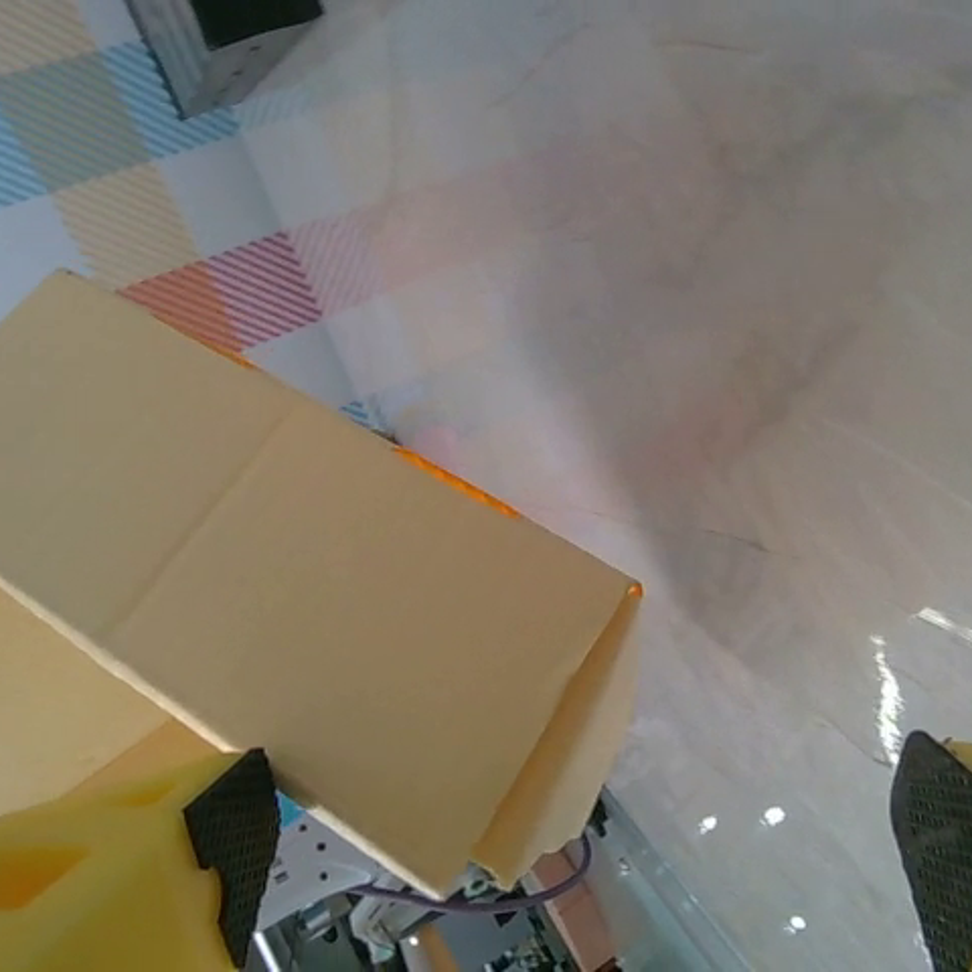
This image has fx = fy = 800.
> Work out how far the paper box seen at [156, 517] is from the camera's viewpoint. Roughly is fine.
4 inches
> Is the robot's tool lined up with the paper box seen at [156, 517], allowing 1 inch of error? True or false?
False
